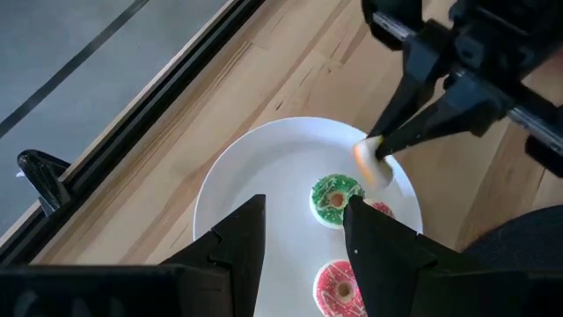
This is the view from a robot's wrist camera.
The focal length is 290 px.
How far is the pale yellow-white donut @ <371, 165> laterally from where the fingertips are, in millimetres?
Right 54 millimetres.
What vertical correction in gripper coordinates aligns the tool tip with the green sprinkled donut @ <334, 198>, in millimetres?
Down 69 millimetres.
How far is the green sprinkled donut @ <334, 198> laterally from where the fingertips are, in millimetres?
Right 38 millimetres.
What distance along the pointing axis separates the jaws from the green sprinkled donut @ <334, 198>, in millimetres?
145 millimetres.
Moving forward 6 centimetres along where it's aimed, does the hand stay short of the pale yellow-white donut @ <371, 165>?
Yes.
